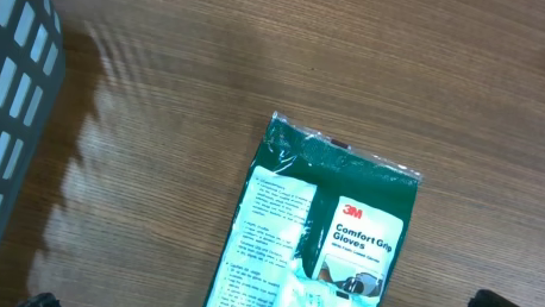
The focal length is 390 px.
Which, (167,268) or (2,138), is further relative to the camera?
(167,268)

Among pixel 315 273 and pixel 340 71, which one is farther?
pixel 340 71

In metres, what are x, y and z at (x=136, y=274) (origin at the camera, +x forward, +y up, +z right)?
(0.285, -0.092, -0.103)

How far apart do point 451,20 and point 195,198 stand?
284 millimetres

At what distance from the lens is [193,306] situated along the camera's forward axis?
0.287m

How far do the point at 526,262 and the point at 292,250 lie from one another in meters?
0.214

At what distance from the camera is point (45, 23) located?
0.237m

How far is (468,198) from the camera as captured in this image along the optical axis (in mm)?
337

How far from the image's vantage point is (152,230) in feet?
0.961

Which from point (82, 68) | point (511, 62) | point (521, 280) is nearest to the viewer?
point (82, 68)

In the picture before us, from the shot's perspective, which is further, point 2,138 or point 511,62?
point 511,62

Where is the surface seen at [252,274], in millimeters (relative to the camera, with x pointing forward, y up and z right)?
(283, -90, -15)

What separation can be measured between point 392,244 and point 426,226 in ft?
0.141

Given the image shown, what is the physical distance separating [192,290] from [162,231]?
0.051 meters

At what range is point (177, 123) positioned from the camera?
31.1 centimetres

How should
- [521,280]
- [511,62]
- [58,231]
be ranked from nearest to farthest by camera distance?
[58,231] → [521,280] → [511,62]

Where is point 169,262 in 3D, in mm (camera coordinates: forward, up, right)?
(290, -84, -79)

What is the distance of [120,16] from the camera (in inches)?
12.62

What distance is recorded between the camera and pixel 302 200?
0.298m

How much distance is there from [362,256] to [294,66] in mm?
167

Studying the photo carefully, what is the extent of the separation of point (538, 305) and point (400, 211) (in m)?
0.153

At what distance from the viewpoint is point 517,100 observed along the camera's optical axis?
36.2cm

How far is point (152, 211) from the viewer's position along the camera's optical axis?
29.6cm
